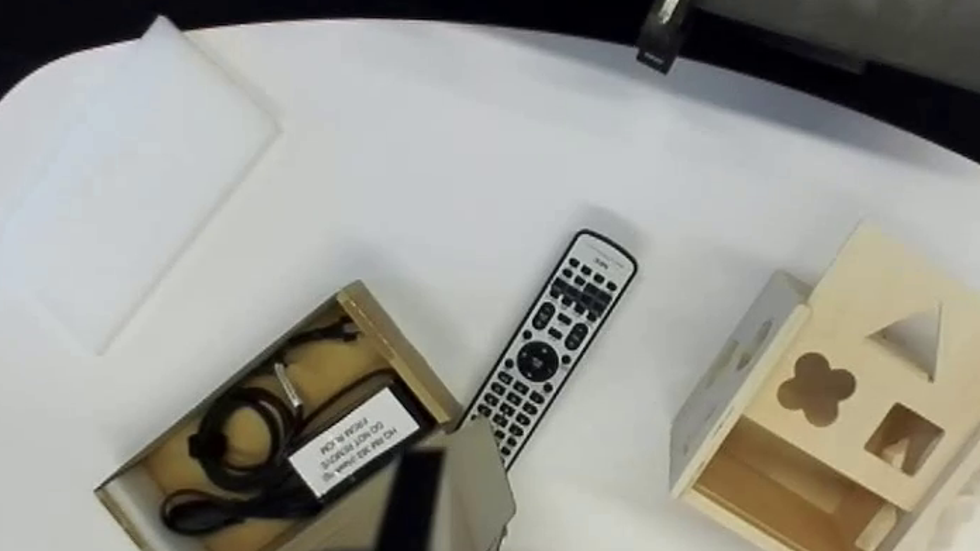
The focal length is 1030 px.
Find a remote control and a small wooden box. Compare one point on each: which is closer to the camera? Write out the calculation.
Remote control: at (573, 306), depth ≈ 72.8 cm
Small wooden box: at (837, 429), depth ≈ 62.1 cm
Comparison: 62.1 < 72.8
Answer: small wooden box
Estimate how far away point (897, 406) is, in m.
0.64
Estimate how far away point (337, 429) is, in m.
0.75
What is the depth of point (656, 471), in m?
0.77
